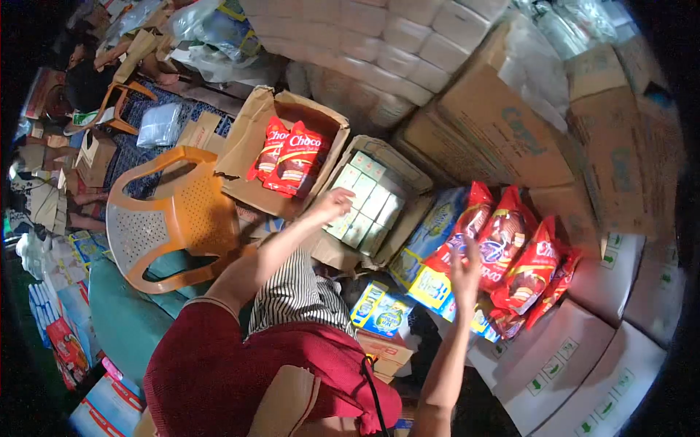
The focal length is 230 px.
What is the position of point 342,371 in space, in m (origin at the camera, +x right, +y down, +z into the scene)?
(-0.010, 0.191, 0.235)

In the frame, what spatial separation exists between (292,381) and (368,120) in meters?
0.92

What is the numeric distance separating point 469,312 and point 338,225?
641 mm

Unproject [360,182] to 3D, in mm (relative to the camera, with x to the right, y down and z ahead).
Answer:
(41, -149, 889)

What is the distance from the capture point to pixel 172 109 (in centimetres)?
100.6

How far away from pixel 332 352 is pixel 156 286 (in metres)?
0.79

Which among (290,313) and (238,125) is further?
(238,125)

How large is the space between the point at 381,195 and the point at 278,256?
0.60 metres

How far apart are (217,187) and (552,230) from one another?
117.0 cm

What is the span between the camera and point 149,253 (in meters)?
0.66

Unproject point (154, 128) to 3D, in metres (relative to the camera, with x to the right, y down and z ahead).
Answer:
(-1.235, -0.573, 0.920)

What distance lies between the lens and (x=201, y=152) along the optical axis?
68.3cm

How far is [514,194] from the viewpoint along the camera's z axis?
0.47m

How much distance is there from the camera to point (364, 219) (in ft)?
2.98

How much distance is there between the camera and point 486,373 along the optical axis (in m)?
0.63

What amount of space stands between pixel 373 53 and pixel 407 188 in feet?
1.96

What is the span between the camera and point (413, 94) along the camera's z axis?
0.54 metres

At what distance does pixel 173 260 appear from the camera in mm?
749

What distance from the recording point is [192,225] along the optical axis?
82.2 cm

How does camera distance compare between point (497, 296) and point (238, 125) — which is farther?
point (238, 125)
